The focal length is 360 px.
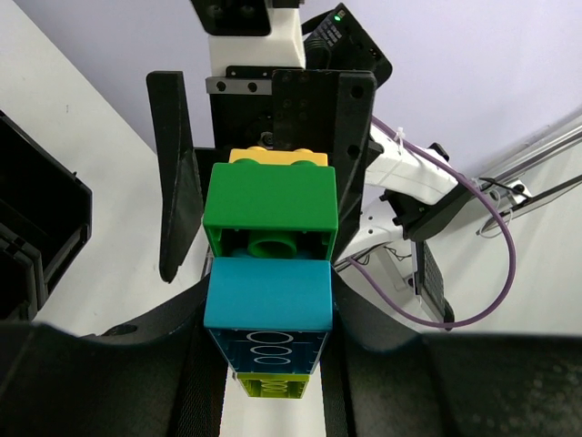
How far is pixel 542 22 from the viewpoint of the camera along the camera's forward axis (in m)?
0.674

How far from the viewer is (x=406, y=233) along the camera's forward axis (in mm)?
532

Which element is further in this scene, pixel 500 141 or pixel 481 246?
pixel 481 246

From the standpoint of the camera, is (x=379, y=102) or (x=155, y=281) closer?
(x=155, y=281)

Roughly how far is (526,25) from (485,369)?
0.867 m

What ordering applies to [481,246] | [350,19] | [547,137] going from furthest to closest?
[481,246] → [547,137] → [350,19]

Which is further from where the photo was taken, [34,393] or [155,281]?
[155,281]

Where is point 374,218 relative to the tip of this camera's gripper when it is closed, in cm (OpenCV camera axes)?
(13.4, -2.2, 39.0)

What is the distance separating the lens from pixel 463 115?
76.7cm

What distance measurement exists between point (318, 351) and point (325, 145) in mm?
132

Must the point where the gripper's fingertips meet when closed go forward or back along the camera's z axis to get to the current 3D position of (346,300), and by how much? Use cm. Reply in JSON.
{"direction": "back", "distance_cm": 5.1}

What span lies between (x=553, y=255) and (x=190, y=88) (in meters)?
1.155

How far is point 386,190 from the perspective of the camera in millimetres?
537

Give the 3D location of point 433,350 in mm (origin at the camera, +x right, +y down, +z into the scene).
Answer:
(15, 13, 36)

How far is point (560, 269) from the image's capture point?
3.694ft

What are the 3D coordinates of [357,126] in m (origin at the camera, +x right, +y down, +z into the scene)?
(0.036, -0.050, 0.189)

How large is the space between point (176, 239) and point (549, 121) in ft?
2.978

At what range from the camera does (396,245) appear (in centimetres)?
94.5

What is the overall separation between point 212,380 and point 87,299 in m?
0.368

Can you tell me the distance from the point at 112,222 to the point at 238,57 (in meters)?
0.379

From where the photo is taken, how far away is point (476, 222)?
3.379 feet

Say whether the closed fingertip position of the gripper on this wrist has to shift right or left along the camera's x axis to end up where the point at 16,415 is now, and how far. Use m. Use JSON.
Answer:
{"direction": "left", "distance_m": 0.020}

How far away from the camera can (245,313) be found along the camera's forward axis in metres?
0.085

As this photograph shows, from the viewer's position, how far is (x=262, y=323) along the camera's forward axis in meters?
0.084

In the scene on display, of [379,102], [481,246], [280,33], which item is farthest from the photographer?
[481,246]

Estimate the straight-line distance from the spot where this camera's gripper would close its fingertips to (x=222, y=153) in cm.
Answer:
10.5

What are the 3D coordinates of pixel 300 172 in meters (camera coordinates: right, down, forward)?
(0.003, -0.013, 0.094)
